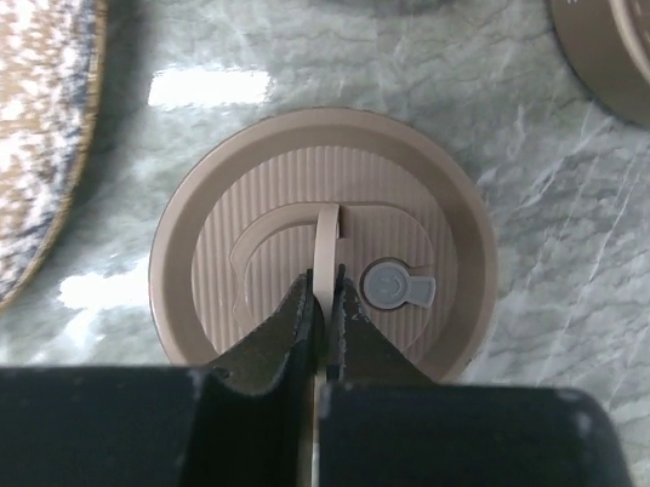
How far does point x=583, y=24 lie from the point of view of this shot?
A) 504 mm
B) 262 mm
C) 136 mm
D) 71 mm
C)
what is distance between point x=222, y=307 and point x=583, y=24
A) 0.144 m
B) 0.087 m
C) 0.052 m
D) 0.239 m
A)
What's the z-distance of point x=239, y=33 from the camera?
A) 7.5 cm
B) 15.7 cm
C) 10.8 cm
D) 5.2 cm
B)
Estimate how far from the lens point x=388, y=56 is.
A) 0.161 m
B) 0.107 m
A)
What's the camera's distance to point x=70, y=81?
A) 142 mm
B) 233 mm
A)
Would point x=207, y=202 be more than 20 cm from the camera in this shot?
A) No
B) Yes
A)
